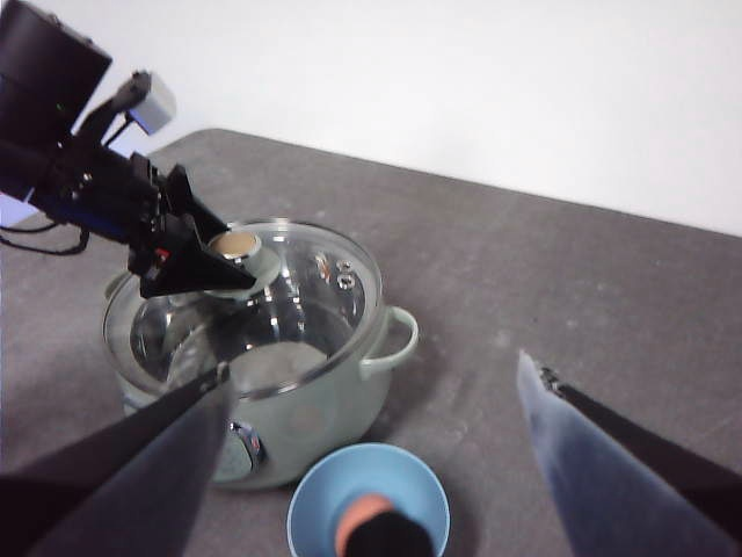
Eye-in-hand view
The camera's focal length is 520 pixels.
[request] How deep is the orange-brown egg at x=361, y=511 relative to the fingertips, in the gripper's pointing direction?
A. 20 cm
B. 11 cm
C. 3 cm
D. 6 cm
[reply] A
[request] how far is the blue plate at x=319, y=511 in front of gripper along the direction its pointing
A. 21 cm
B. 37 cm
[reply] A
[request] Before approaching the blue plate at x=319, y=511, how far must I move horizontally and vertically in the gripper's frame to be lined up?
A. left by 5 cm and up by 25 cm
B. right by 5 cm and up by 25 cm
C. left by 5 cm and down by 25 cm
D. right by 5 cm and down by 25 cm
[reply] C
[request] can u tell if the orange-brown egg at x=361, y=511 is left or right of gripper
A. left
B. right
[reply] A
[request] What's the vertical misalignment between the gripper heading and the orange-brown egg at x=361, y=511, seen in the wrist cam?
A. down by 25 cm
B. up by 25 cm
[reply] A
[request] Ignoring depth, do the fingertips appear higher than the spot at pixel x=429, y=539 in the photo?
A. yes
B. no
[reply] A
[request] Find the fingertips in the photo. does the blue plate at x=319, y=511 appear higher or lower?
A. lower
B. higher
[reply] A
